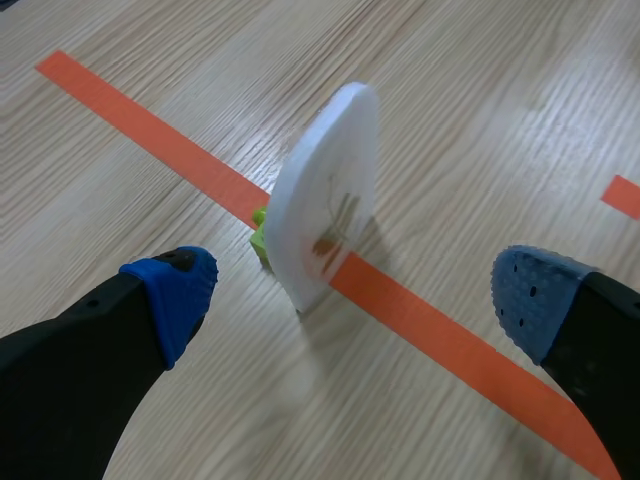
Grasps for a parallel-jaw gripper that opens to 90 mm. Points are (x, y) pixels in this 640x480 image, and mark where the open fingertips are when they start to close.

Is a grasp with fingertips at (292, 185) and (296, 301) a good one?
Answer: No

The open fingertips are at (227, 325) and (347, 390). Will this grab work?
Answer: No

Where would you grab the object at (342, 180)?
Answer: [[239, 298], [392, 107]]

